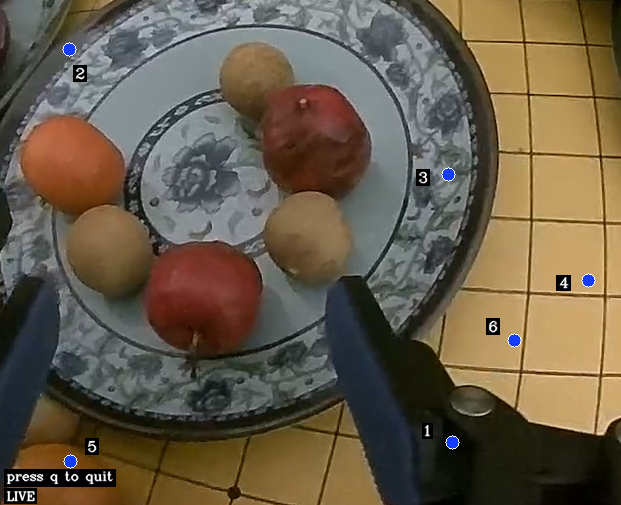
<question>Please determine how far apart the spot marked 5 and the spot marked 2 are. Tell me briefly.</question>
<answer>6.3 inches</answer>
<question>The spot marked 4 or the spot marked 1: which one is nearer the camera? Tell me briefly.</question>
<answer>Closer: the spot marked 1</answer>
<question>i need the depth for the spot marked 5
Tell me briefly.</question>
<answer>5.6 inches from the camera.</answer>
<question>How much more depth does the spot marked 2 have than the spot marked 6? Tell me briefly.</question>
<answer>Close to 2.1 inches.</answer>
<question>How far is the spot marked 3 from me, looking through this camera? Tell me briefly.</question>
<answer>6.5 inches.</answer>
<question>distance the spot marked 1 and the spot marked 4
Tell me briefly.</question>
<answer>About 3.8 inches apart.</answer>
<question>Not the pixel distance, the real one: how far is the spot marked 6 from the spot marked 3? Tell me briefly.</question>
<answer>About 2.0 inches apart.</answer>
